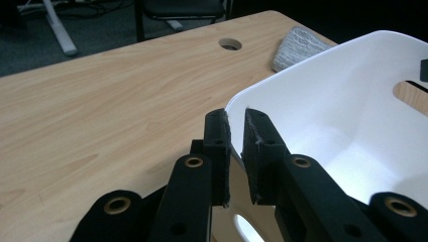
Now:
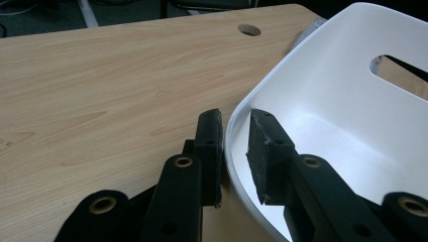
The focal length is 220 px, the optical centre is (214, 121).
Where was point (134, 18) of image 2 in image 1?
[109, 30]
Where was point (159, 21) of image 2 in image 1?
[139, 45]
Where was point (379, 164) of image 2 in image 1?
[370, 174]
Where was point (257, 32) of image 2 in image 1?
[239, 46]
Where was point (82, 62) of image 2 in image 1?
[64, 100]
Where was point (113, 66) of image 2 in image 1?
[98, 101]
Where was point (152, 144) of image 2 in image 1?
[150, 184]
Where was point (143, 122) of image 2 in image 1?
[138, 160]
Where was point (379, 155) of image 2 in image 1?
[369, 164]
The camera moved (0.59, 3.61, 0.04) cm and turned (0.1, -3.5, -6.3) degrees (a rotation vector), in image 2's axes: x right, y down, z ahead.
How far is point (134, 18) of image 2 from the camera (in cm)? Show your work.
Match in image 1: (109, 30)
Lens distortion: small
Corrected for the turn = (109, 30) rotated by (-0.1, 3.5, 6.3) degrees = (135, 23)
Disparity in y = 23 - 18 = 5 px, too small to triangulate
Depth by eye: about 156.9 cm
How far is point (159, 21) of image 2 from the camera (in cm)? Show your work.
Match in image 1: (139, 45)
Lens distortion: small
Corrected for the turn = (139, 45) rotated by (-0.1, 3.5, 6.3) degrees = (162, 40)
Disparity in y = 40 - 21 = 19 px
Pixels from centre = 40 - 121 = -81 px
Depth = (focal length * move down - pixels from centre * move ahead) / disparity = (220 * 3.61 - (-81) * 0.04) / 19 = (794.2 - (-3.24)) / 19 = 797.44 / 19 = 42.0 cm
